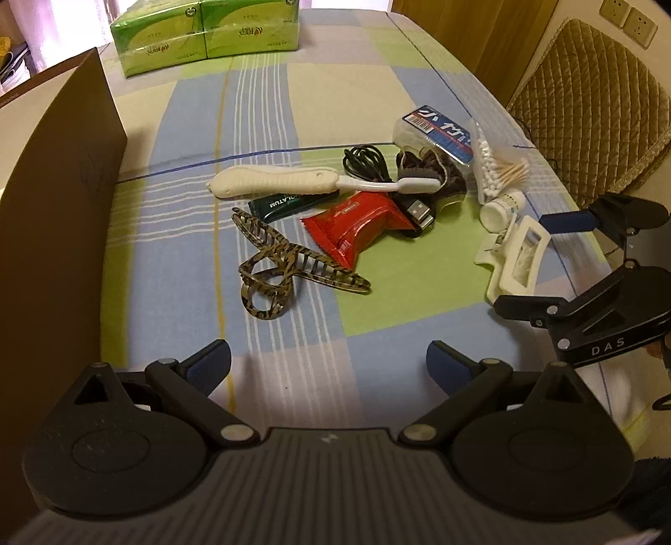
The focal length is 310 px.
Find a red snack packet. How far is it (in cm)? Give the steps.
Position in the image: (360, 228)
Edge pixels: (320, 248), (394, 201)
Span in pixels = sqrt((394 - 320)**2 + (248 - 201)**2) = 88 px
Actual span ~ 6.0 cm
Distance from the camera = focal length * actual span / span in pixels = 310 * 6.0 / 88 = 21.1 cm
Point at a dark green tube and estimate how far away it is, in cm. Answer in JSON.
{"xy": [289, 205], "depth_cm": 22.5}
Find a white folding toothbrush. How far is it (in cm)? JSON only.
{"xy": [310, 182], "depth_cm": 21.6}
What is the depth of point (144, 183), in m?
0.231
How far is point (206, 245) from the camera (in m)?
0.210
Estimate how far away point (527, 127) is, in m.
0.719
